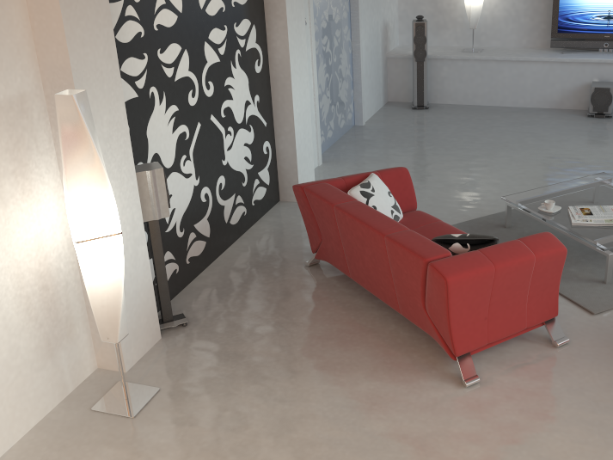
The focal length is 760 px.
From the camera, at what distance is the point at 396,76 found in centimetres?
1005

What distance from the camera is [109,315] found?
13.6 ft

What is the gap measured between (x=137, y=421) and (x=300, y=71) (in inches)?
142

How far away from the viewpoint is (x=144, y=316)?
481 cm

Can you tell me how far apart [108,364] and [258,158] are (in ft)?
8.15

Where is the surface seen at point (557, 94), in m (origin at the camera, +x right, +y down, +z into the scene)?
(3.15, -1.71, 9.36)

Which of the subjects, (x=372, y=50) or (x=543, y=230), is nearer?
(x=543, y=230)

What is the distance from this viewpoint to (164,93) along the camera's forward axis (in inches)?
202

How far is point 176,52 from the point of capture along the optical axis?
522cm

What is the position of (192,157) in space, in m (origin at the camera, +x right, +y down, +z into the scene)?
(-0.82, -0.52, 5.55)

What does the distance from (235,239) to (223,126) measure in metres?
0.96

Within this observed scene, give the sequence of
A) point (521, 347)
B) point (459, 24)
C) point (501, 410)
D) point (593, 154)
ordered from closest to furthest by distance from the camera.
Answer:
point (501, 410), point (521, 347), point (593, 154), point (459, 24)

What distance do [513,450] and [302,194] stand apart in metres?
2.33

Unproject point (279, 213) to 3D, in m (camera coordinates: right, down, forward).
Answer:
(-0.24, -0.15, 6.82)

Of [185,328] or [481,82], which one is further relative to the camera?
[481,82]

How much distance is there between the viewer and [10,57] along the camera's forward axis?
3.83 metres

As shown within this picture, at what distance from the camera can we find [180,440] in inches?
160

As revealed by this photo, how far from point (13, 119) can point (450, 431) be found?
273 centimetres

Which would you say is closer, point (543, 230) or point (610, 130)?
point (543, 230)

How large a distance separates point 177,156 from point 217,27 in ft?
3.53

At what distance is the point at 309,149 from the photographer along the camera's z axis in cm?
715

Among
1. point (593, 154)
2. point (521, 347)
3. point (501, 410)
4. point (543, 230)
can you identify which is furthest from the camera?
point (593, 154)

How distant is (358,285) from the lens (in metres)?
5.50
